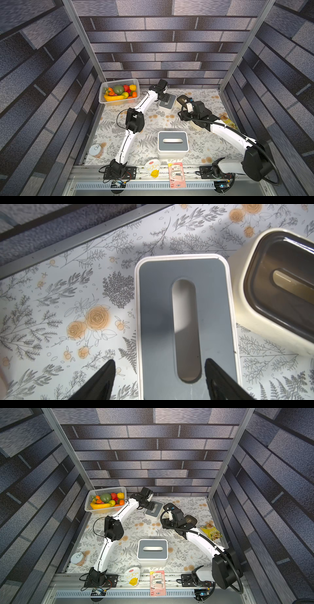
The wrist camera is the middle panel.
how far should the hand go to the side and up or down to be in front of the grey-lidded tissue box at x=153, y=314 Slide 0.007 m to the left and 0.011 m up.
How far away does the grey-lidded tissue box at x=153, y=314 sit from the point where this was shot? Estimated at 0.141 m.
